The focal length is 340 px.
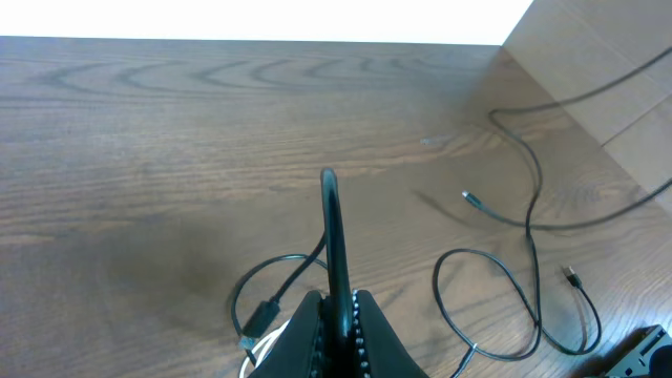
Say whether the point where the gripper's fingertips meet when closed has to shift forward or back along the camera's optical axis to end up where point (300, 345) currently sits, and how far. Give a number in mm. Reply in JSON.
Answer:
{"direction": "back", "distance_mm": 31}

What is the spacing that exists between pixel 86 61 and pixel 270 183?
33.4 centimetres

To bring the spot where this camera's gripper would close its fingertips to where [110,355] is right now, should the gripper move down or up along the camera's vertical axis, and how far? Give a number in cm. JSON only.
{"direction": "down", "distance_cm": 12.1}

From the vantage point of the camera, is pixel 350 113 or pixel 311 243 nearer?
pixel 311 243

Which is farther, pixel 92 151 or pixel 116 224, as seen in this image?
pixel 92 151

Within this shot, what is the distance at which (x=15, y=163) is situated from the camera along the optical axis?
1.269ft

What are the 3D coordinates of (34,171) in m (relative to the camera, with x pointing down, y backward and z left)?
(-0.020, -0.388, 0.350)

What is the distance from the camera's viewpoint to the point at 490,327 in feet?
1.499

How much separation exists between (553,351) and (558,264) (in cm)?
15.6

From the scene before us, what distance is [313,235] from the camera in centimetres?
45.3

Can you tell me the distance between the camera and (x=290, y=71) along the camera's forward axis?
0.634m

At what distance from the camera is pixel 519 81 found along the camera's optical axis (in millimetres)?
914

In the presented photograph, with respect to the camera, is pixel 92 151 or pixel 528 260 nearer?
pixel 92 151

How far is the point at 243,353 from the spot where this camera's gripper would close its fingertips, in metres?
0.303

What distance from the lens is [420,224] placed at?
0.521 meters

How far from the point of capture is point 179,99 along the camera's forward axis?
0.515 metres

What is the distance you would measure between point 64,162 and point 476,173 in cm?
62.6

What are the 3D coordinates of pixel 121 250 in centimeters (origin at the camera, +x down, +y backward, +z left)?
(6.7, -36.9, 23.7)

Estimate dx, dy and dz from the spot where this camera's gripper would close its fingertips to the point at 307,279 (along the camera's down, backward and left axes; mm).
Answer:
(76, -320, 37)

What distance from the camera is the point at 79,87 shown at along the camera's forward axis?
1.548ft

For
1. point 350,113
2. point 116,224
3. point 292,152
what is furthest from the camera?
point 350,113

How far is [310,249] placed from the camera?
43.9 cm

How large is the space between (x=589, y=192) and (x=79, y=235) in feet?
2.897

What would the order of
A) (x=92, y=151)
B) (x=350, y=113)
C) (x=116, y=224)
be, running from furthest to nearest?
(x=350, y=113), (x=92, y=151), (x=116, y=224)

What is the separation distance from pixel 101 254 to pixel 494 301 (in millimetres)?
497

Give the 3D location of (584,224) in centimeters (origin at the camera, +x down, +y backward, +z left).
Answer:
(6.7, -64.6, -47.0)

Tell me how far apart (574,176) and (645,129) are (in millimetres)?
220
